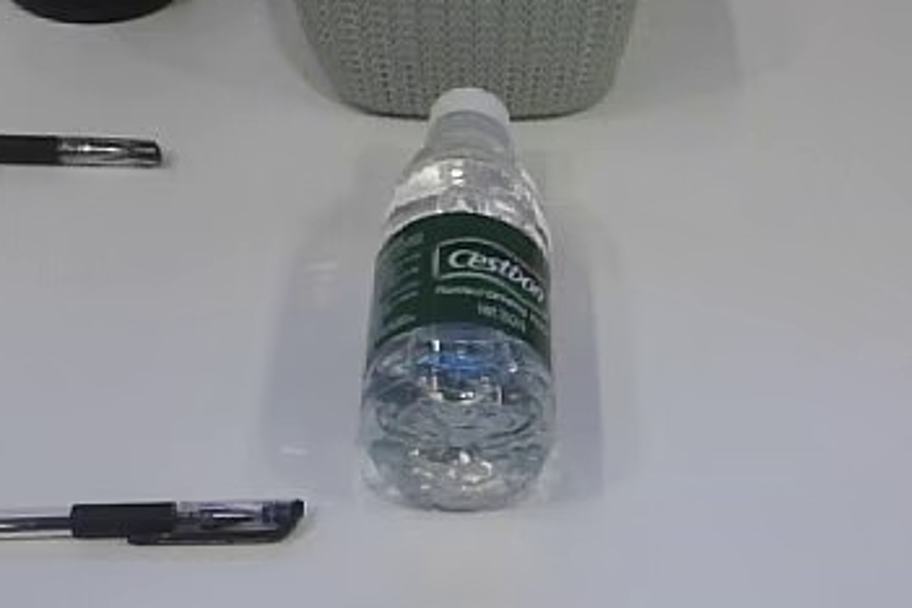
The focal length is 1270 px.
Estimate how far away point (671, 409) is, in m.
0.453
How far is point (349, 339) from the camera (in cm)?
46.1
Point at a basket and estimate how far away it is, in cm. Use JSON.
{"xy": [468, 9], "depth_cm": 49.6}
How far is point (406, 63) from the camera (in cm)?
51.7
